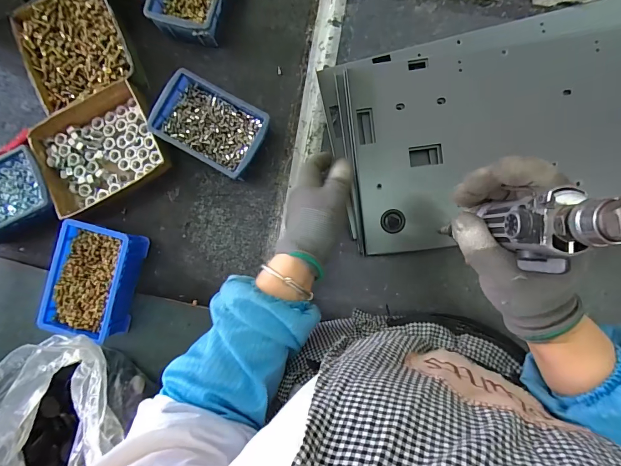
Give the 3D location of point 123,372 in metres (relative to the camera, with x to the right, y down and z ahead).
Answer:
(-0.251, 0.187, 0.466)

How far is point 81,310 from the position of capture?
45.4 centimetres

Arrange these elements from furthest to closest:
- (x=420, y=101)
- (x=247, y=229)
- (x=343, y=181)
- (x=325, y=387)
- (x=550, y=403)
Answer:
(x=247, y=229)
(x=420, y=101)
(x=343, y=181)
(x=550, y=403)
(x=325, y=387)

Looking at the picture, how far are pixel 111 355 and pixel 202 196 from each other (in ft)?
0.81

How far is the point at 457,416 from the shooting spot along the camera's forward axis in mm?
198

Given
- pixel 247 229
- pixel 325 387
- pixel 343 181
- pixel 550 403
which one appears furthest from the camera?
pixel 247 229

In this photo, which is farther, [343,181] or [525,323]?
[343,181]

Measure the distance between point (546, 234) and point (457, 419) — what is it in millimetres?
117

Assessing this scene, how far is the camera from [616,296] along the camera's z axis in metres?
0.45

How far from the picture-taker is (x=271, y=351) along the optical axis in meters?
0.33

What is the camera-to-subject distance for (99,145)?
50.0 centimetres

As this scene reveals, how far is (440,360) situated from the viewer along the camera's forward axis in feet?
0.89

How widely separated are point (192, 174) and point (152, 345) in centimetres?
24.8

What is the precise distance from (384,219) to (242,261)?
20.2cm

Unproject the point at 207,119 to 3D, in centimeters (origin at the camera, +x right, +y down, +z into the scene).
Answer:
(-14.0, -15.5, 47.4)

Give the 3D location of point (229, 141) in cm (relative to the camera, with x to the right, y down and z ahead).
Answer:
(-11.1, -12.5, 47.7)

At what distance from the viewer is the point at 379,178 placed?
455mm

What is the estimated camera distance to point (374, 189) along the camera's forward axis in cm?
45.5

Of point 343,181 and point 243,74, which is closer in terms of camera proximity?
point 343,181

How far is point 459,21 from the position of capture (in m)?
0.49

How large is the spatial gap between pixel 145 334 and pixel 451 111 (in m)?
0.51

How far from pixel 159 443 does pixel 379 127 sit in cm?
39.9

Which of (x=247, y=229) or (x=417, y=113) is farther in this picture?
(x=247, y=229)
